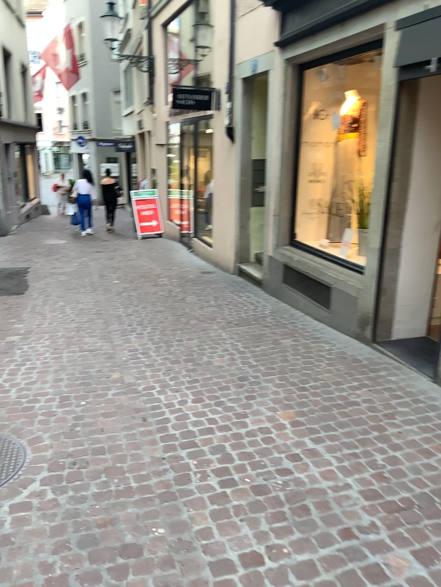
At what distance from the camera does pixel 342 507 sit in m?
2.26

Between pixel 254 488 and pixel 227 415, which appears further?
pixel 227 415

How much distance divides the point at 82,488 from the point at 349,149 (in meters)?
3.80

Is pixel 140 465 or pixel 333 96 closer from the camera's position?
pixel 140 465

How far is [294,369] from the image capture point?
3852 mm

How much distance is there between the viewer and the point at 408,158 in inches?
153

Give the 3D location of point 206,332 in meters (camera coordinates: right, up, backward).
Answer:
(-0.13, -0.45, -4.78)

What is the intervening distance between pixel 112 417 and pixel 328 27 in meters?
3.78

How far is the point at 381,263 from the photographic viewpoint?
13.4 feet

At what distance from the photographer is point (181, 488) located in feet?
7.95

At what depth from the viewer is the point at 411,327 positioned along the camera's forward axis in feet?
14.2

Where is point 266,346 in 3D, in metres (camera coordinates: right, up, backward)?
(0.42, -0.53, -4.38)

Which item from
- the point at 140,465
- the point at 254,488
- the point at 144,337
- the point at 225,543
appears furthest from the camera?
the point at 144,337

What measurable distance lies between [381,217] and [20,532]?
3.32 metres

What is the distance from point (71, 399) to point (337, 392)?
6.10ft

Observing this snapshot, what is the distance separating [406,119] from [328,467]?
9.02ft

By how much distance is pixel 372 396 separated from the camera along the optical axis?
3.32 m

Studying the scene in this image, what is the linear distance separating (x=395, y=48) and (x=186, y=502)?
342 cm

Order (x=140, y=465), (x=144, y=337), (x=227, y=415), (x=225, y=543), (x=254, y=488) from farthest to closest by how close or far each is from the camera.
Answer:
(x=144, y=337) > (x=227, y=415) > (x=140, y=465) > (x=254, y=488) > (x=225, y=543)

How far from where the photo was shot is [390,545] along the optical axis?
201cm

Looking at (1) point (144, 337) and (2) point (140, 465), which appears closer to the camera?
(2) point (140, 465)

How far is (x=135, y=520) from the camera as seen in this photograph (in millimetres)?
2199

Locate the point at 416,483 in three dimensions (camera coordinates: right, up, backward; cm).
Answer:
(97, -97, -241)
